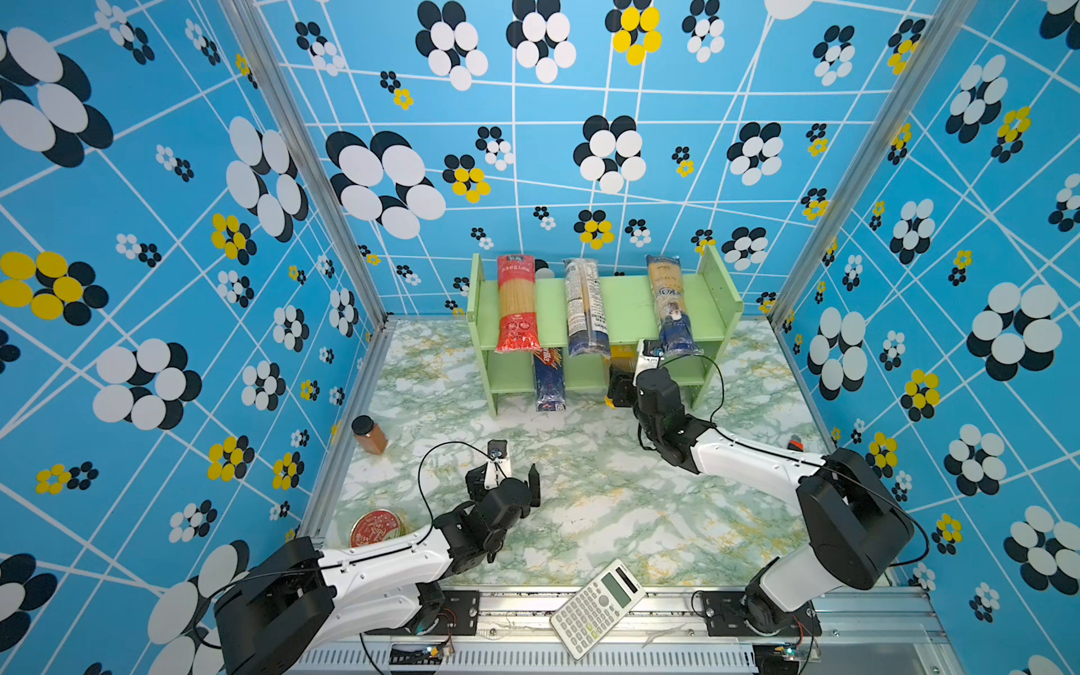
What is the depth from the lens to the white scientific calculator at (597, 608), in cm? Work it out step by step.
Physical size ≈ 16.7 cm
Edge pixels: (563, 642), (631, 574)
Size in pixels = √((631 − 563)² + (642 − 574)²) = 96 px
Focal length ≈ 410 px
Depth = focal length × physical size ÷ size in pixels = 410 × 16.7 ÷ 96 = 71.3 cm
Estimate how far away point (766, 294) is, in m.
1.20
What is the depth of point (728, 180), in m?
0.94
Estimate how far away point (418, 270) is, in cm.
114.7
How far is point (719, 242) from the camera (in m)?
1.08
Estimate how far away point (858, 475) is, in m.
0.47
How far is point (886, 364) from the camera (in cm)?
85.9
